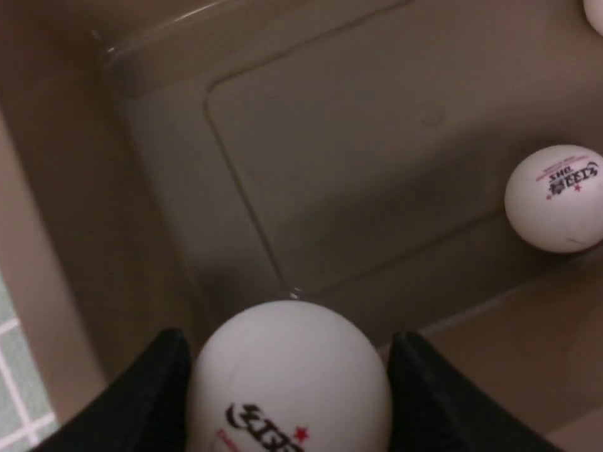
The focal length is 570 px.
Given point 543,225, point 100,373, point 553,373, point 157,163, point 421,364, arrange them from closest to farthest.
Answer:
point 421,364
point 100,373
point 553,373
point 543,225
point 157,163

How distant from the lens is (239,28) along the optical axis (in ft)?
0.812

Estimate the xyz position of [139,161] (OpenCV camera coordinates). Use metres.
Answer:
(-0.067, -0.027, 0.233)

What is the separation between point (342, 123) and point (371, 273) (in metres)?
0.065

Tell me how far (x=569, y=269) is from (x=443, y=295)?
0.052 metres

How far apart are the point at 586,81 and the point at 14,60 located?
0.740 ft

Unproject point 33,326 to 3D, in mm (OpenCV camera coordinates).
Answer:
(-64, 24, 133)

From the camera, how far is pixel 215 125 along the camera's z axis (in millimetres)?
239

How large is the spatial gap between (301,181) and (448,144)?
0.064 meters

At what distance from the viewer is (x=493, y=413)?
85 millimetres

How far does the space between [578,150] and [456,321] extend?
0.079 m

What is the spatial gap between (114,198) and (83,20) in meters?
0.075

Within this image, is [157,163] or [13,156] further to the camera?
[157,163]

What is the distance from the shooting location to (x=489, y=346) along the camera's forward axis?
19.9cm

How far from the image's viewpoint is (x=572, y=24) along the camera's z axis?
0.258 meters

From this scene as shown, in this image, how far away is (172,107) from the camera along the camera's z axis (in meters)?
0.239

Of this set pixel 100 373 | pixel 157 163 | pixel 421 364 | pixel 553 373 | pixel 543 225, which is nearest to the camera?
pixel 421 364

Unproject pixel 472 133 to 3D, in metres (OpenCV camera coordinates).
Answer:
(0.072, -0.039, 0.245)

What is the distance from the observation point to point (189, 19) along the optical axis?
245mm

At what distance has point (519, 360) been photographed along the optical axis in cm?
18.2

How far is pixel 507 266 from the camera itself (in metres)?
0.235

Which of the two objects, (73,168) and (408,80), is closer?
(73,168)
